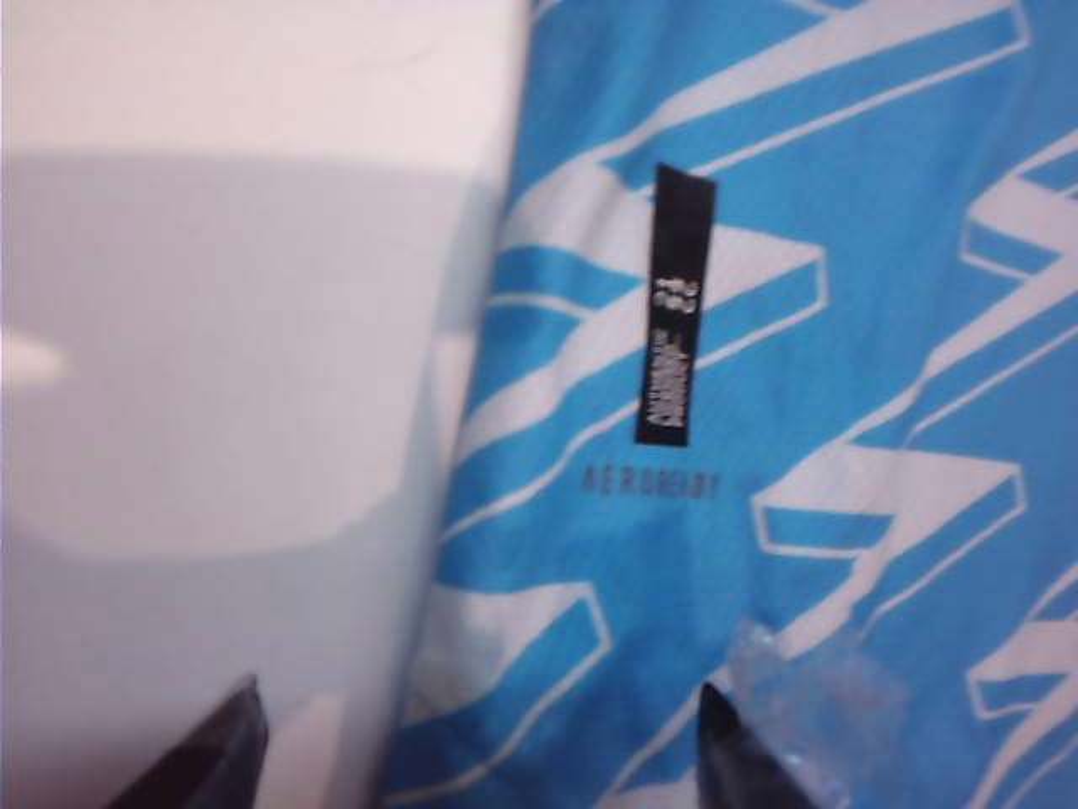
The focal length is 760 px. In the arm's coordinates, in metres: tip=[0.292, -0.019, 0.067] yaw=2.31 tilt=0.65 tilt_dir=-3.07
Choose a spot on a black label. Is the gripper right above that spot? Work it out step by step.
Black label: pixel (677, 304)
Going straight down, the gripper lands at: (408, 634)
Offset right in the picture ≈ 0.050 m
Offset up in the picture ≈ 0.058 m
Picture right, in the arm's axes = (cos(yaw), sin(yaw)) = (cos(2.31), sin(2.31)) = (-0.674, 0.739)
Picture up, in the arm's axes = (-sin(yaw), cos(yaw)) = (-0.739, -0.674)
Move = offset right * picture right + offset up * picture up = 0.050 * (-0.674, 0.739) + 0.058 * (-0.739, -0.674) = (-0.077, -0.002) m
Target = tip + move = (0.292, -0.019) + (-0.077, -0.002) = (0.215, -0.021) m
Length of the move = sqrt((-0.077)^2 + (-0.002)^2) = 0.077 m
Lined up (within 0.02 m)? 0.077 >= 0.02, so no
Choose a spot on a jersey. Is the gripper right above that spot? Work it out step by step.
Jersey: pixel (792, 423)
Going straight down, the gripper lands at: (408, 634)
Offset right in the picture ≈ 0.081 m
Offset up in the picture ≈ 0.035 m
Picture right, in the arm's axes = (cos(yaw), sin(yaw)) = (cos(2.31), sin(2.31)) = (-0.674, 0.739)
Picture up, in the arm's axes = (-sin(yaw), cos(yaw)) = (-0.739, -0.674)
Move = offset right * picture right + offset up * picture up = 0.081 * (-0.674, 0.739) + 0.035 * (-0.739, -0.674) = (-0.080, 0.036) m
Target = tip + move = (0.292, -0.019) + (-0.080, 0.036) = (0.212, 0.017) m
Length of the move = sqrt((-0.080)^2 + 0.036^2) = 0.088 m
Lined up (within 0.02 m)? 0.088 >= 0.02, so no
